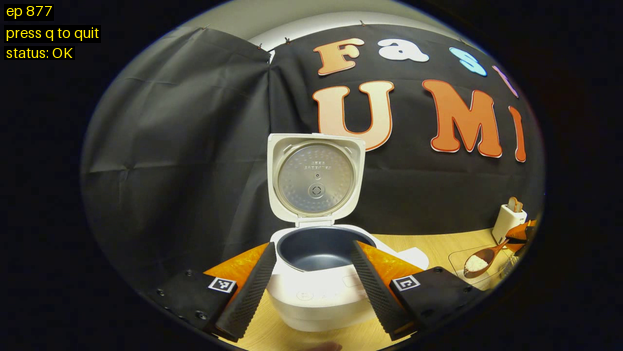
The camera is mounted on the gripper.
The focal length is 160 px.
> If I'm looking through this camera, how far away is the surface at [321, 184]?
Seen from the camera, the surface at [321, 184] lies at a depth of 375 mm.
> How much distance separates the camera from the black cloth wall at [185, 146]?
Looking through the camera, the black cloth wall at [185, 146] is about 416 mm away.
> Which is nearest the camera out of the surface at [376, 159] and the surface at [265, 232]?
Checking the surface at [376, 159] against the surface at [265, 232], the one with less depth is the surface at [376, 159].
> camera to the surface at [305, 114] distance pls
The surface at [305, 114] sits 674 mm from the camera.
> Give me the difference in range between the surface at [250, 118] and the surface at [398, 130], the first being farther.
Relative to the camera, the surface at [250, 118] is deeper than the surface at [398, 130] by 229 mm.
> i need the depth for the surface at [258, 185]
Along the camera's viewing axis, the surface at [258, 185] is 655 mm out.
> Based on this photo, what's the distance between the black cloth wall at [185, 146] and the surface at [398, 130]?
The straight-line distance between the black cloth wall at [185, 146] and the surface at [398, 130] is 739 mm.
